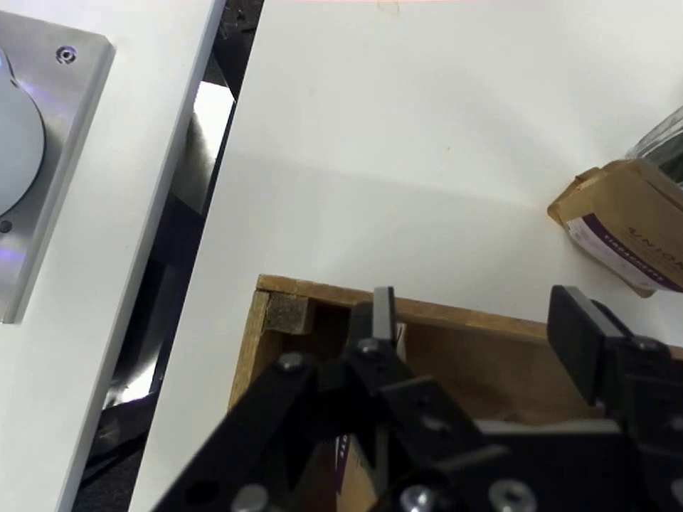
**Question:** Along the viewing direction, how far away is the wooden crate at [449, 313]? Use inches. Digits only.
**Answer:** 11.3

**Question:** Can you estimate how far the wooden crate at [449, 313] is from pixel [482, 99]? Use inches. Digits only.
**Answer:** 10.1

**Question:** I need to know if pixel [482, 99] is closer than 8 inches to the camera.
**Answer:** No

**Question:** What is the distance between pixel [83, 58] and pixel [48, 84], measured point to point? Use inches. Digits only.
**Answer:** 1.5

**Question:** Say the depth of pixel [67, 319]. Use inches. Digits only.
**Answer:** 16.4

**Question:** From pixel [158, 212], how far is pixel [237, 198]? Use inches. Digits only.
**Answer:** 2.7

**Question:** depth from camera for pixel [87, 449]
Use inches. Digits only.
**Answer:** 16.5

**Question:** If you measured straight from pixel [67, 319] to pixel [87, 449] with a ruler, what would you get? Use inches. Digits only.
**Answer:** 4.3

